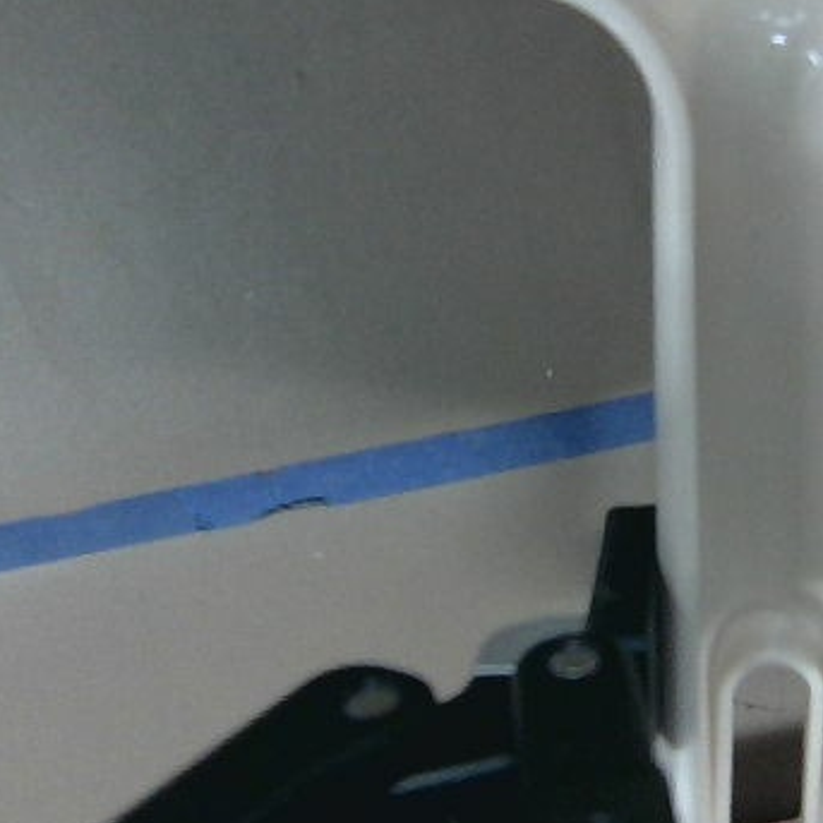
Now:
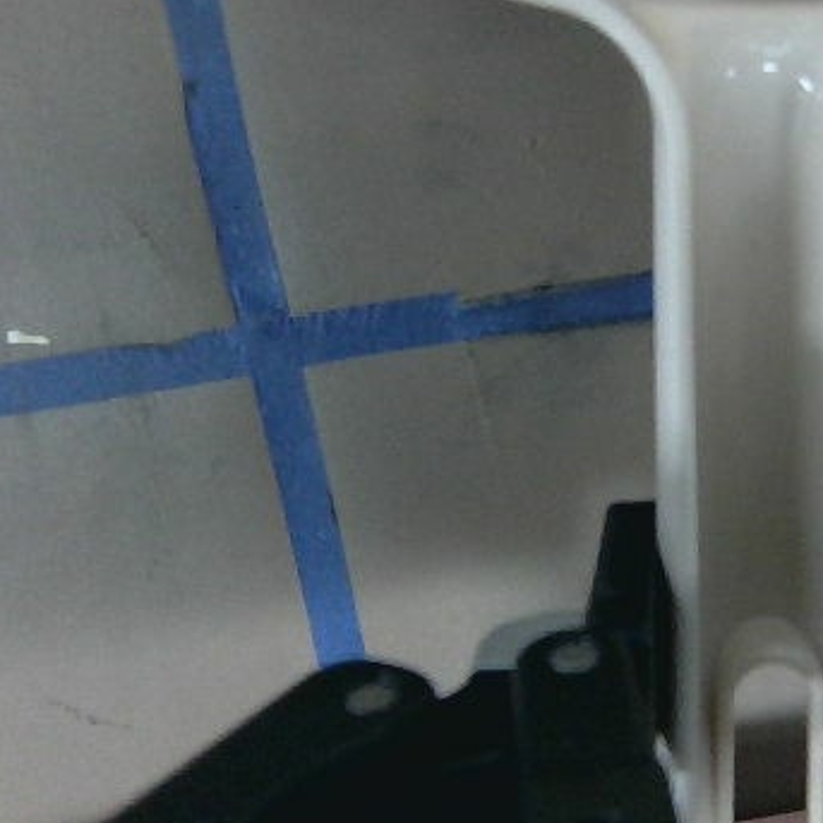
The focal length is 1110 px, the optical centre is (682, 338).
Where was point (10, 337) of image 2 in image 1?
hidden
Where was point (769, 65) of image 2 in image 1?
moved
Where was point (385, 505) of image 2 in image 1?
out of view
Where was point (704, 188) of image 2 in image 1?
moved
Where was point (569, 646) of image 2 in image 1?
on the gripper
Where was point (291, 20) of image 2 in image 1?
out of view
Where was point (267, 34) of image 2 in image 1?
out of view
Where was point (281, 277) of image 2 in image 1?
out of view
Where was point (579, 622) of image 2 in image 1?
on the gripper
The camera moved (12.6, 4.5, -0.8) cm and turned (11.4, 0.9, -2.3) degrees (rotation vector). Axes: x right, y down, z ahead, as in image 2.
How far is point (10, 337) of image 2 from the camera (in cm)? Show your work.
Same point in image 1: hidden, so can't triangulate
Estimated depth ≈ 21.2 cm
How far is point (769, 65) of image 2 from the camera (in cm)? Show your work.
Same point in image 1: it moved, so can't triangulate
Estimated depth ≈ 14.6 cm
